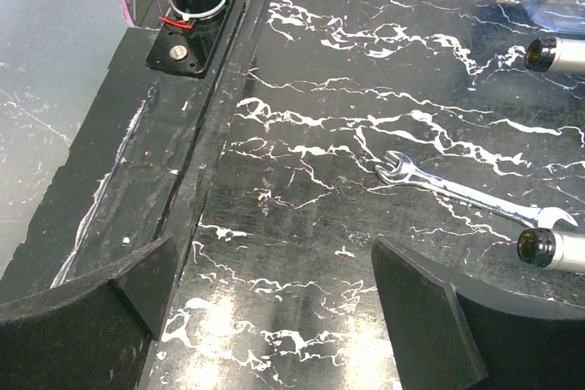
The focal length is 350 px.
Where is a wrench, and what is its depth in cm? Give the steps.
Location: (535, 217)
Opposite edges: (394, 168), (553, 224)
Apparent size = √((553 - 394)² + (224 - 168)²) = 169 px
True size ≈ 14.0 cm
Distance from the camera = focal length × true size / apparent size = 350 × 14.0 / 169 = 29.0 cm
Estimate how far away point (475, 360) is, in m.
0.072
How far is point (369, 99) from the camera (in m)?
0.359
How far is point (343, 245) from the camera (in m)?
0.304
